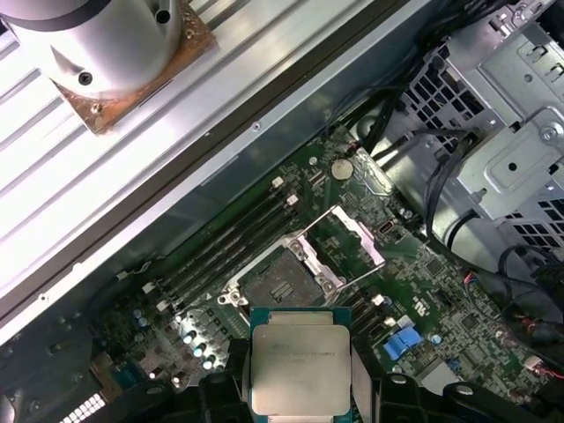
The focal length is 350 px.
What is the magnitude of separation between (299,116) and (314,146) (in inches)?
3.58

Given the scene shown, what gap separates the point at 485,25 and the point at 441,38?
0.029m

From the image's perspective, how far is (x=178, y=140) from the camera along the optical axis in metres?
0.351

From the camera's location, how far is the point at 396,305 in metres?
0.317

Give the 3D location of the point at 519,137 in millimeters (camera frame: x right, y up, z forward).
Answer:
(168, 54, 243)

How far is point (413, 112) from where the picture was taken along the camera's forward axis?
0.338 meters

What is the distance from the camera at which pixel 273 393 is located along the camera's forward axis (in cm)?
14.8

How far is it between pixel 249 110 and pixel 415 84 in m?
0.195

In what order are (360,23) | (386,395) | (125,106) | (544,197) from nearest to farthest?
(386,395)
(360,23)
(544,197)
(125,106)

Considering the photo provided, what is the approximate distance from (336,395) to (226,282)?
0.187m

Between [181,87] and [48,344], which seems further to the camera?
[181,87]

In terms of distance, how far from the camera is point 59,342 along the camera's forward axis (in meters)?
0.240

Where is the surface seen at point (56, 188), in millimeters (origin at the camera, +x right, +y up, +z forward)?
(-225, 27, 349)

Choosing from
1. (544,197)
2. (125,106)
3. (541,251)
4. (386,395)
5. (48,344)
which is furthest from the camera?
(125,106)

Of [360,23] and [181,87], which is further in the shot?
[181,87]

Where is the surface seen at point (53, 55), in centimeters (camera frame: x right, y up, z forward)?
(-18.9, 13.3, 28.8)

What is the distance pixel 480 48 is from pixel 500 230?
0.569ft

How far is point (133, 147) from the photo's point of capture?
35.1 cm

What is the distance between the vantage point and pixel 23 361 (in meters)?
0.205

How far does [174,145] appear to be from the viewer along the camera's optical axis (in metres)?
0.350

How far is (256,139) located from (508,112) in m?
0.190

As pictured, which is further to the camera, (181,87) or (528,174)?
(181,87)

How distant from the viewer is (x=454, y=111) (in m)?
0.285
